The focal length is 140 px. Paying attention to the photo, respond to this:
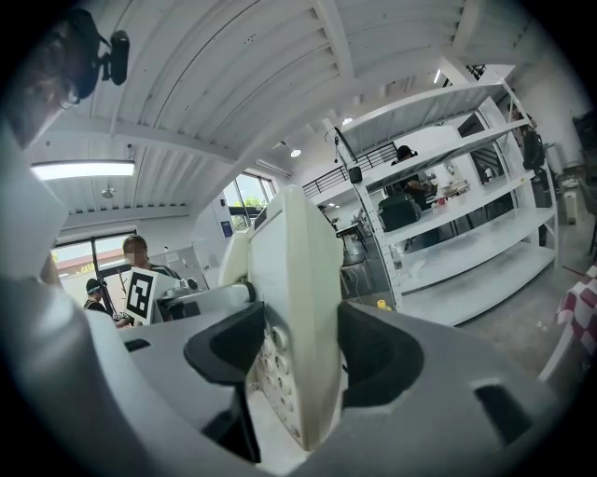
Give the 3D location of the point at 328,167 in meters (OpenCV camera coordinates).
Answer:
(1.430, -3.251, 6.468)

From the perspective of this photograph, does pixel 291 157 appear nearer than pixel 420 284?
No

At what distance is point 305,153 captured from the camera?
21.856 ft

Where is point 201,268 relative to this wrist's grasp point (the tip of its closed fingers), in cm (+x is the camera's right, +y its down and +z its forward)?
(-183.6, 62.0, 219.5)

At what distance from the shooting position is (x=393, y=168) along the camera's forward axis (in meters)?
0.749

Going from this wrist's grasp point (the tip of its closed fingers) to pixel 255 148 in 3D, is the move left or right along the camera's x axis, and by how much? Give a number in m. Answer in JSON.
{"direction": "left", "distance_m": 0.609}

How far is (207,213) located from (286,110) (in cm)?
297.1

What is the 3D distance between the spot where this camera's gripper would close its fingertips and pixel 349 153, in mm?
1006

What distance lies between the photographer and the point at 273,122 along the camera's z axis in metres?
1.542

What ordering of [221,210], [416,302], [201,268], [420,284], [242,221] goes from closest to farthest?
[420,284]
[416,302]
[201,268]
[221,210]
[242,221]

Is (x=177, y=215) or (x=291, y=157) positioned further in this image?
(x=291, y=157)

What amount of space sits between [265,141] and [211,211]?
2547 mm

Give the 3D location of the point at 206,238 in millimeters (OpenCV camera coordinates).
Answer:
(-2182, 114, 2948)

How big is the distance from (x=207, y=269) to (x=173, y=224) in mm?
1248

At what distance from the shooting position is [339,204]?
22.533ft

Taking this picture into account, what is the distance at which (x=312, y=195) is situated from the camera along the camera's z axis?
723.1 cm

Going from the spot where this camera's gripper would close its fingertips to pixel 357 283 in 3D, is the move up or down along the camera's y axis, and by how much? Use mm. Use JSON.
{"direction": "down", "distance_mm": 672}

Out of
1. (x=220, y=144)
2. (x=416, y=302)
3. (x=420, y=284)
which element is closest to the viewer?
(x=420, y=284)

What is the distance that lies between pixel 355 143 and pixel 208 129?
66.73 inches

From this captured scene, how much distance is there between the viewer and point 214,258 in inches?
104.33

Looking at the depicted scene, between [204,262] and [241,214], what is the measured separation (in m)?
2.470

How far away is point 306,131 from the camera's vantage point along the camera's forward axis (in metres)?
5.519

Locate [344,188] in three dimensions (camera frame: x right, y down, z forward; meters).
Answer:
(2.147, -2.135, 6.382)

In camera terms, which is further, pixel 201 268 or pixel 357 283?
pixel 201 268

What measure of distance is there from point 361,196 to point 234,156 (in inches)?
77.35

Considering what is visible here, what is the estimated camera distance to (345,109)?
405.5 cm

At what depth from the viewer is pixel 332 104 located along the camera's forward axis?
4.425 feet
